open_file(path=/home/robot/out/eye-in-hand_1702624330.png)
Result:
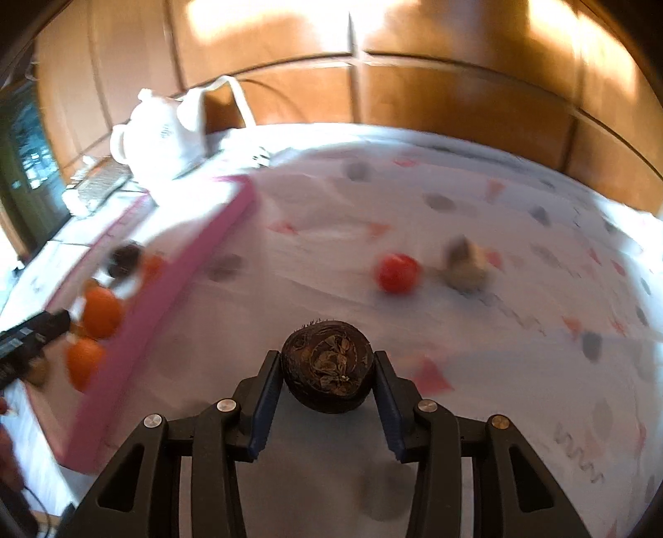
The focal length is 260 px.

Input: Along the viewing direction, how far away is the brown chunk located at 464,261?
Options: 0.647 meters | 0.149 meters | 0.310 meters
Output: 0.149 meters
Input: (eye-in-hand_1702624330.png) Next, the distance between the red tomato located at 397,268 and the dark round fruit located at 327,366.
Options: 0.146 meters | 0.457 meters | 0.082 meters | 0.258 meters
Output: 0.082 meters
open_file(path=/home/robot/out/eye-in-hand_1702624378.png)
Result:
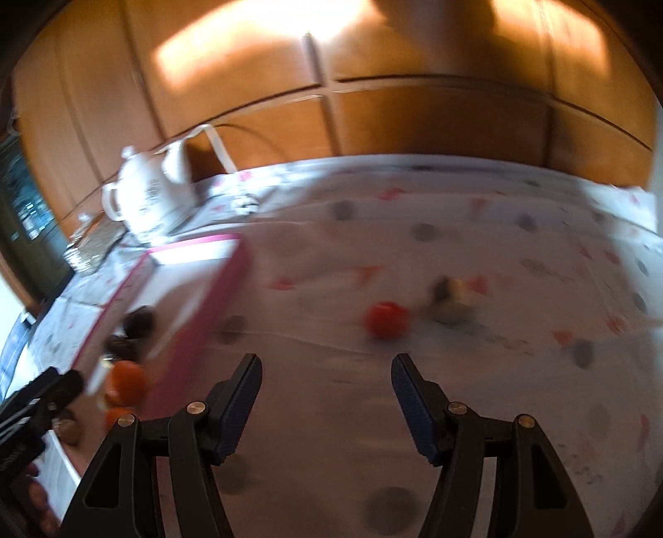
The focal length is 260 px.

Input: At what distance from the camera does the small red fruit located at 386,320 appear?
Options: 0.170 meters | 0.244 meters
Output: 0.170 meters
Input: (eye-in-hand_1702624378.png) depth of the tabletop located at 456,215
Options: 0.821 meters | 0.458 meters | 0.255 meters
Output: 0.255 meters
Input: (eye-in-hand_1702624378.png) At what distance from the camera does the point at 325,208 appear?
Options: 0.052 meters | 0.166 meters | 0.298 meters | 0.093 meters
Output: 0.298 meters
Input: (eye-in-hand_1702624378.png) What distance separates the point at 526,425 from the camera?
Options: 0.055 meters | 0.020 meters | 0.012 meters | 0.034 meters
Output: 0.055 meters
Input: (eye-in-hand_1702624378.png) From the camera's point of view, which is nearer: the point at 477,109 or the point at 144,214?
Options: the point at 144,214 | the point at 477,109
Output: the point at 477,109
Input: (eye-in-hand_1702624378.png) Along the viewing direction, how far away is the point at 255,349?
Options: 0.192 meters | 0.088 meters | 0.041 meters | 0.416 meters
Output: 0.192 meters
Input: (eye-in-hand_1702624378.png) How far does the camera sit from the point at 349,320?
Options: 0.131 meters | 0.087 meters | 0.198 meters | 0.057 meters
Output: 0.198 meters
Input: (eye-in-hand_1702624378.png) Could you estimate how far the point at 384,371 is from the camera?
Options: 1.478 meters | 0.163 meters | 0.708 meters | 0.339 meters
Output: 0.163 meters
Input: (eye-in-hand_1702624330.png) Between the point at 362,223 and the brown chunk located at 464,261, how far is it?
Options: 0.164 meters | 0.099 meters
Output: 0.099 meters
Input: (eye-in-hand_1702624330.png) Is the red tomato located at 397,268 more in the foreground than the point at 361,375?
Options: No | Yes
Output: No
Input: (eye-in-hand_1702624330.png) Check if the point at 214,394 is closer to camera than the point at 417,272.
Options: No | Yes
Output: Yes
